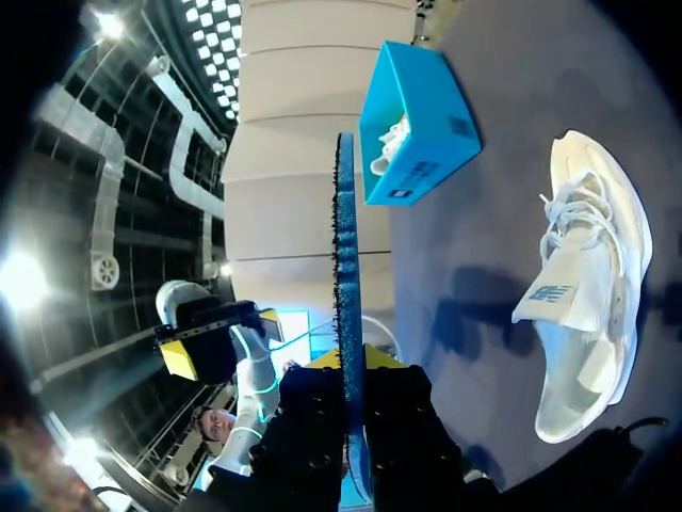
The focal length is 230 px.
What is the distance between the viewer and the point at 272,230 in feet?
5.766

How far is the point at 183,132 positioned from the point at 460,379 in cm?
575.7

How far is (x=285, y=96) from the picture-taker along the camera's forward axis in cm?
165.7

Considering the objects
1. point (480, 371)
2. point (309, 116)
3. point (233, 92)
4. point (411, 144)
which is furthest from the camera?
point (233, 92)

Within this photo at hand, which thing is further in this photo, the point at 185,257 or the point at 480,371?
the point at 185,257

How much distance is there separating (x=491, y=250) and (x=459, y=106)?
0.890 feet

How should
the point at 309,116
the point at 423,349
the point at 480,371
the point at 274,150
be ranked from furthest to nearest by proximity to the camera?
the point at 309,116
the point at 274,150
the point at 423,349
the point at 480,371

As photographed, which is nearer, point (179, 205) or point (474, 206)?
point (474, 206)

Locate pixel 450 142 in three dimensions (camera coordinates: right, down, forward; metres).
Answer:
(0.153, -0.196, 0.307)

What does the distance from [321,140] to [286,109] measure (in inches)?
22.14

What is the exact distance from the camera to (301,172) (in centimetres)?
166.8

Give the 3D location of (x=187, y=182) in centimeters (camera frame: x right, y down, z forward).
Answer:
(-368.1, -172.5, 363.6)

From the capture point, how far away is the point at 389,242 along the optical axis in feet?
6.303

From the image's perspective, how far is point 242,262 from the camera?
178.7 centimetres

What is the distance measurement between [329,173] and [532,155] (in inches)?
65.42

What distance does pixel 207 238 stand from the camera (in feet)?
14.975

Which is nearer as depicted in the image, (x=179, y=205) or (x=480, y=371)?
(x=480, y=371)

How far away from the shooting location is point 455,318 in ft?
1.478

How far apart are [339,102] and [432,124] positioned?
2030 millimetres

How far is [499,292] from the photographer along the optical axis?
12.36 inches

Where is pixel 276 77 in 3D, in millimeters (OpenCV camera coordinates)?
(-765, -1772, 1506)

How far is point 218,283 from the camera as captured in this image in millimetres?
4949

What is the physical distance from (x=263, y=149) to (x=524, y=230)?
200.3 cm
